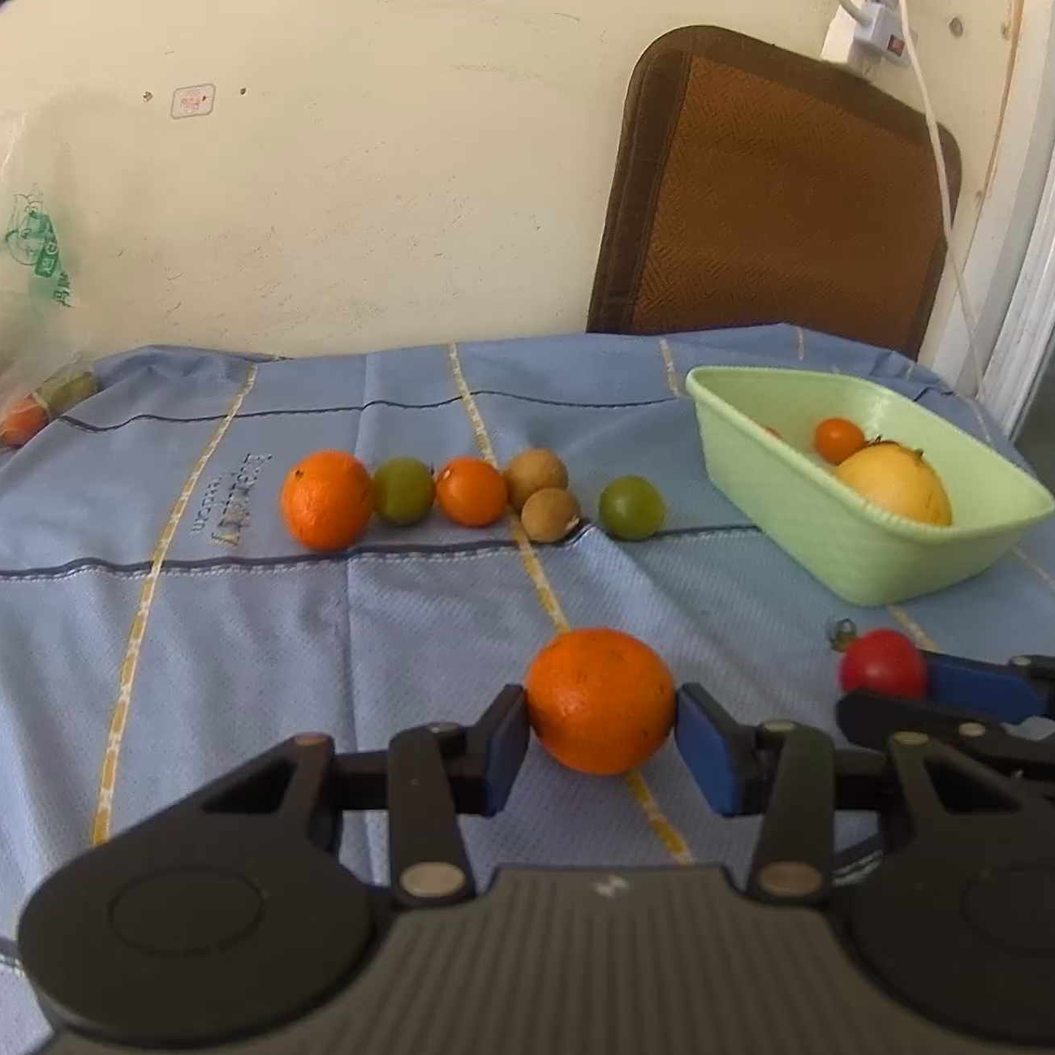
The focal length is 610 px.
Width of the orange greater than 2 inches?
No

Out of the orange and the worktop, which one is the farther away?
My answer is the worktop.

